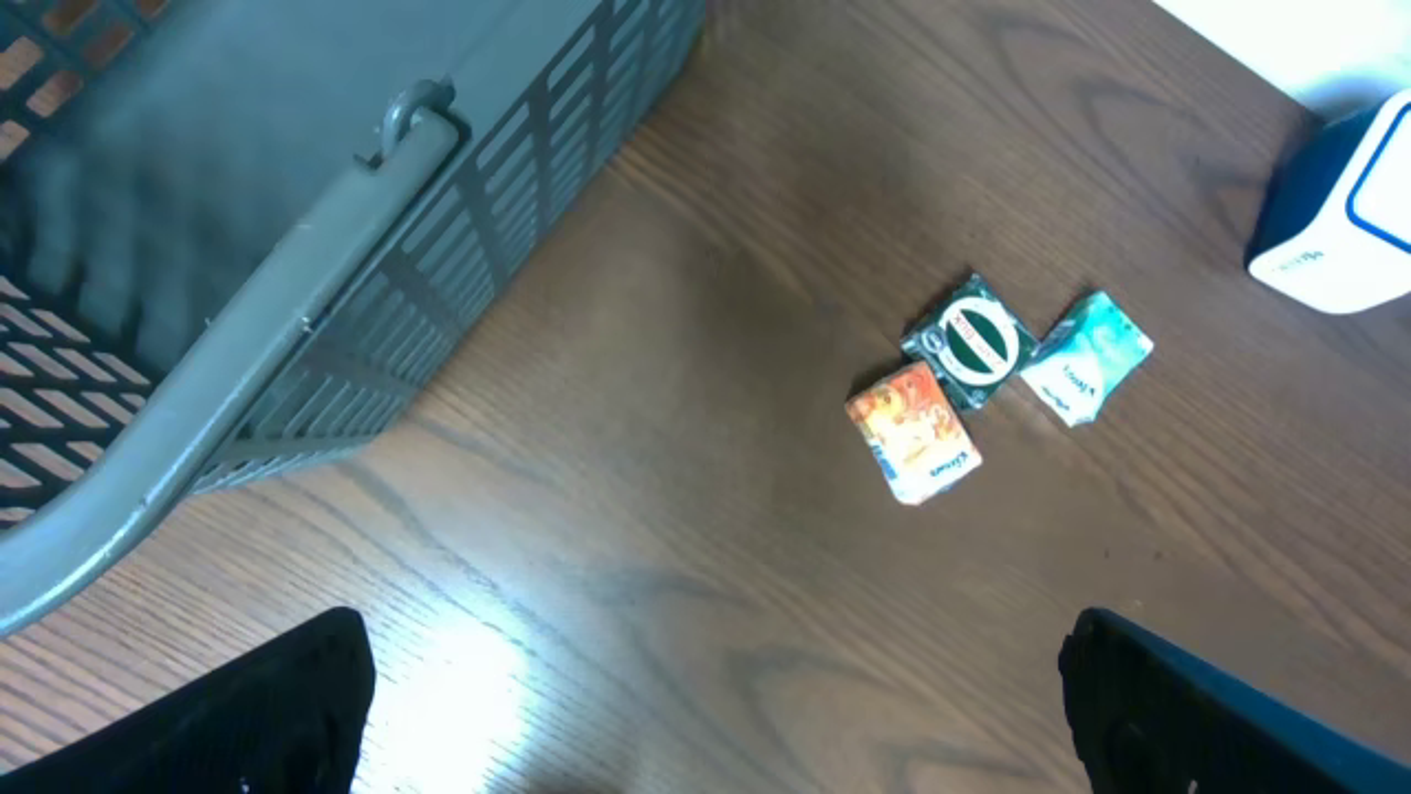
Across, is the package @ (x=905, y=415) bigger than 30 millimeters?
yes
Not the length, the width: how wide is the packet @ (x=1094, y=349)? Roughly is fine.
It measures about 51 millimeters.
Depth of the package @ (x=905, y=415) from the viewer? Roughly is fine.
About 429 millimeters.
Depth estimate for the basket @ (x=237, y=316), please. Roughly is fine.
Depth: 171 millimeters.
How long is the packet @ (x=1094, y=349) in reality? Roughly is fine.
Probably 76 millimeters.
